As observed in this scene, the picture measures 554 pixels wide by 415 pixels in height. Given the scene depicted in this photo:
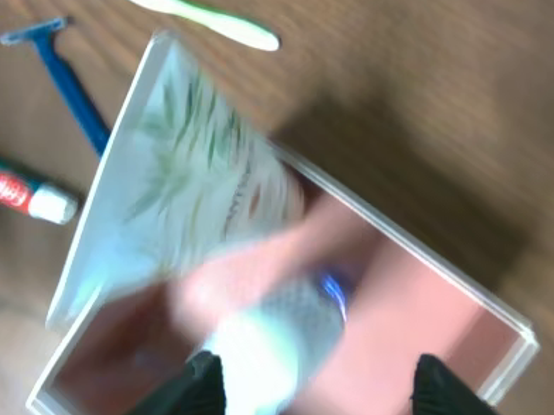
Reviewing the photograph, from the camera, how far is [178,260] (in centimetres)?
16.0

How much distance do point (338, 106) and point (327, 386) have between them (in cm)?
19.5

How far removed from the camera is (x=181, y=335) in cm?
33.7

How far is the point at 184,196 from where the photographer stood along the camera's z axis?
151 millimetres

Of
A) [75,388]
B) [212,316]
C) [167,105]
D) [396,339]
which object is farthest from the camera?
[212,316]

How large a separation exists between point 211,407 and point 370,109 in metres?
0.26

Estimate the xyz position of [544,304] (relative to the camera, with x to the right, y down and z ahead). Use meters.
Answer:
(0.177, 0.064, 0.287)

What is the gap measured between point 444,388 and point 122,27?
0.35 m

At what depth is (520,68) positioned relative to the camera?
29.4 cm

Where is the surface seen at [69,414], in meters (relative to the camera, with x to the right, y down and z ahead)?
(-0.117, 0.117, 0.264)

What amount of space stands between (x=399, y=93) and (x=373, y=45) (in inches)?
1.49

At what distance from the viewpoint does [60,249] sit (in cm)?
35.7

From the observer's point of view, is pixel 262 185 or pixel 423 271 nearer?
pixel 262 185

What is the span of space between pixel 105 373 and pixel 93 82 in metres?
0.21

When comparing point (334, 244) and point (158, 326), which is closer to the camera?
point (334, 244)

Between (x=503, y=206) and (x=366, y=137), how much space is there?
103 millimetres

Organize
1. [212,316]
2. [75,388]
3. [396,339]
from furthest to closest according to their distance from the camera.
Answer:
[212,316] → [396,339] → [75,388]

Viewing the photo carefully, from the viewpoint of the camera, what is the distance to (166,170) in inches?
5.45

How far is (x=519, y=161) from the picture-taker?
293 millimetres

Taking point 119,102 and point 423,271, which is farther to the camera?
point 119,102

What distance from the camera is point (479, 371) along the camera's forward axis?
226mm

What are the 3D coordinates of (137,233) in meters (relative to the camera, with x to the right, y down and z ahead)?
(-0.040, 0.008, 0.136)

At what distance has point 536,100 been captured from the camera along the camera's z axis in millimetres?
292
